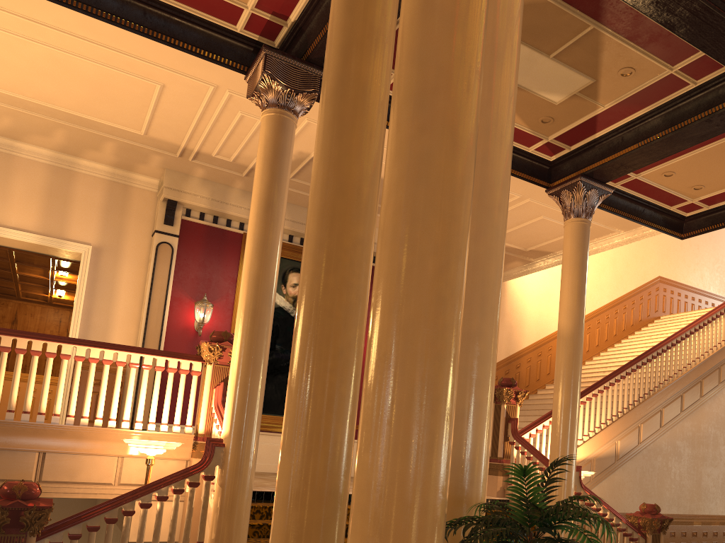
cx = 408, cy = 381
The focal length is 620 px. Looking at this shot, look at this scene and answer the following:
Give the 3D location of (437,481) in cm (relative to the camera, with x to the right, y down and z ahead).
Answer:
(10, 35, 214)

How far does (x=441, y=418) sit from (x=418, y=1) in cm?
158

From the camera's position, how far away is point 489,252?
337cm

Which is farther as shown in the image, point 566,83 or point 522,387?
point 522,387

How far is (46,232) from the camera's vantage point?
9.57 m

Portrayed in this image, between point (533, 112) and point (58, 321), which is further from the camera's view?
point (58, 321)

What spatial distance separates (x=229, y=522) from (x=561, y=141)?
240 inches

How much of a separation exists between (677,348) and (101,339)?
9.98m

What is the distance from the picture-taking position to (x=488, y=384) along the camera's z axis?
131 inches

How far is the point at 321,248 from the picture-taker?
2924mm

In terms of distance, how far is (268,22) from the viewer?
240 inches

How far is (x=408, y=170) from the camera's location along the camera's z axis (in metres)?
2.23

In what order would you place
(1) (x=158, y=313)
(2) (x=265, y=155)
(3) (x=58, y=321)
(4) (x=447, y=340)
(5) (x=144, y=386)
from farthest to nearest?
(3) (x=58, y=321)
(1) (x=158, y=313)
(5) (x=144, y=386)
(2) (x=265, y=155)
(4) (x=447, y=340)

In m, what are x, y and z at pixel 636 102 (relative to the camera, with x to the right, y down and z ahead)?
(2.51, -3.15, 6.95)

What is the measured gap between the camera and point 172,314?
10235 mm

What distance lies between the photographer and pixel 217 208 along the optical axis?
10.3 m

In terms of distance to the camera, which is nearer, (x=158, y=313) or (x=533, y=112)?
(x=533, y=112)

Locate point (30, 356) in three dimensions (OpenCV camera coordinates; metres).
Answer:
(-8.63, -0.55, 13.94)

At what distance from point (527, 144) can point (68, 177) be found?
716cm

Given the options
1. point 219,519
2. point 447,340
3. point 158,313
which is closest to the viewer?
point 447,340

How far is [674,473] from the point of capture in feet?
36.7

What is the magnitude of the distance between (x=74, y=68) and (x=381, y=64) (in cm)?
617

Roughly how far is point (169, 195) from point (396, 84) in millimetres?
8738
